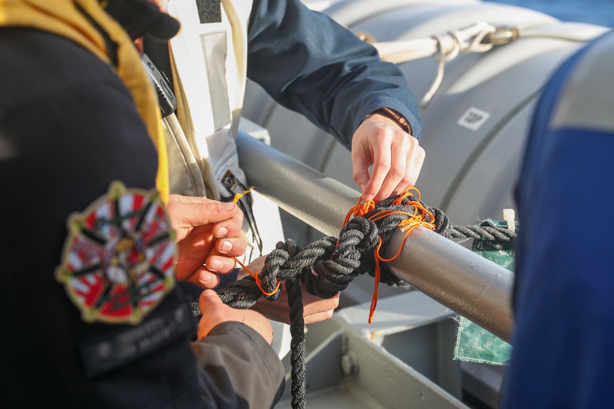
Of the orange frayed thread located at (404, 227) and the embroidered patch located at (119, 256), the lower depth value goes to the embroidered patch.
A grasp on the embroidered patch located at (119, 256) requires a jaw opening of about 9.4 centimeters.
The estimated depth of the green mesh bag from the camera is 125.2 centimeters.
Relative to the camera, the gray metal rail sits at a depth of 106.9 centimeters.
